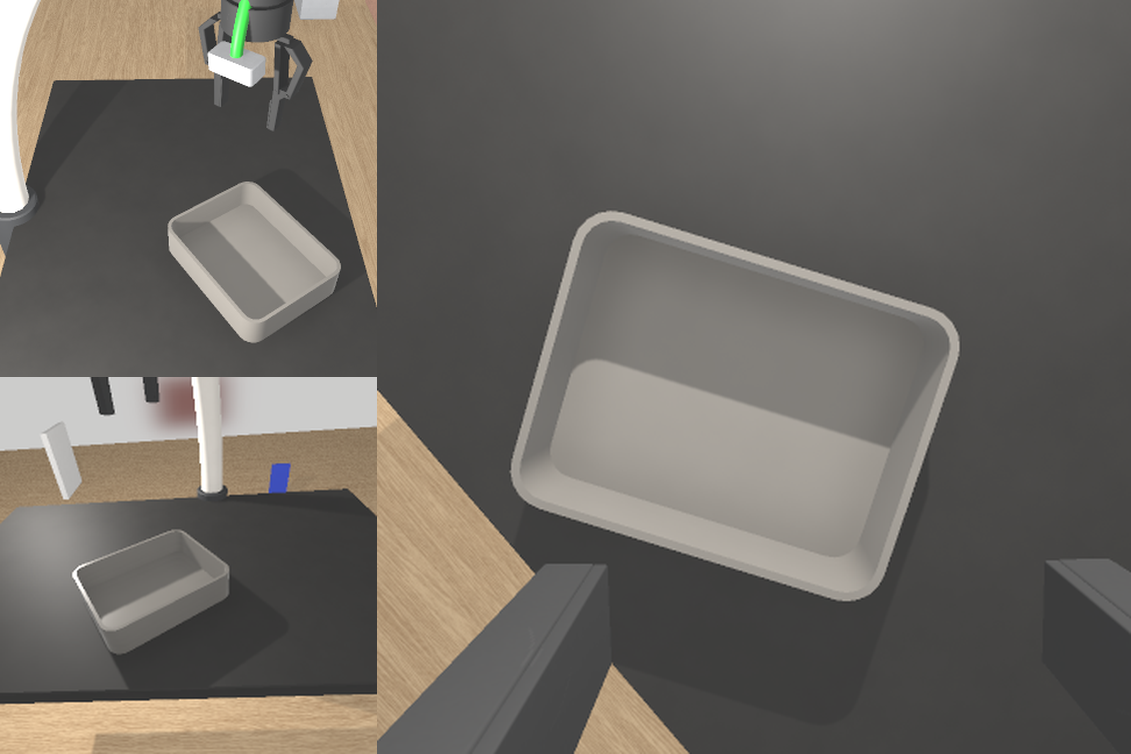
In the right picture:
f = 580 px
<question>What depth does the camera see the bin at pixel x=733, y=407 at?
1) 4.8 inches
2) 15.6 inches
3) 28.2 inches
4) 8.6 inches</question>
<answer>2</answer>
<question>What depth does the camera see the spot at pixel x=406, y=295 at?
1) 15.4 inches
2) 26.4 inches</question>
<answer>1</answer>
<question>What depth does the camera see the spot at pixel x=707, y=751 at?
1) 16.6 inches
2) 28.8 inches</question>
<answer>1</answer>
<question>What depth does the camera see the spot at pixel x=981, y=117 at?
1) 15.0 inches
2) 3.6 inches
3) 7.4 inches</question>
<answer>1</answer>
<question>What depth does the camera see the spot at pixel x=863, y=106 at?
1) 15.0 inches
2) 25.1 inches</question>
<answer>1</answer>
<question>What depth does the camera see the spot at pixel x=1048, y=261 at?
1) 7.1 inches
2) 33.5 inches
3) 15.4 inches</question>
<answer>3</answer>
